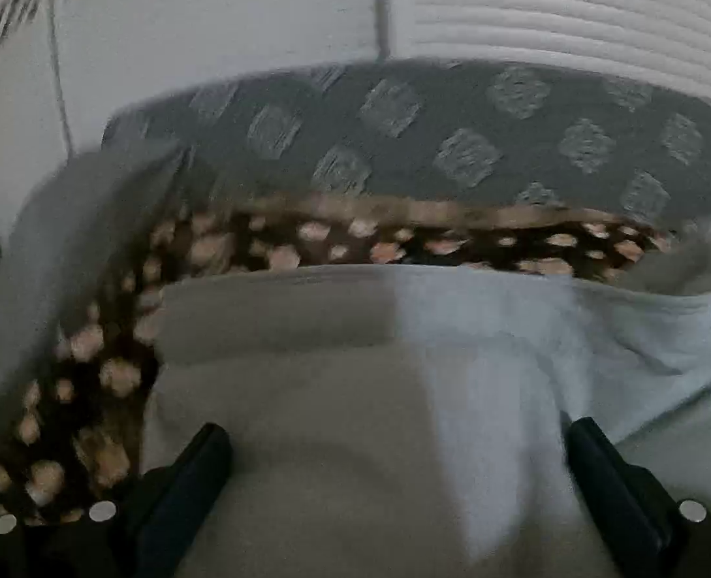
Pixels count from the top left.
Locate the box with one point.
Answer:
I'd need a view that shows the box, and this one doesn't.
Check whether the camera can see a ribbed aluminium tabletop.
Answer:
No.
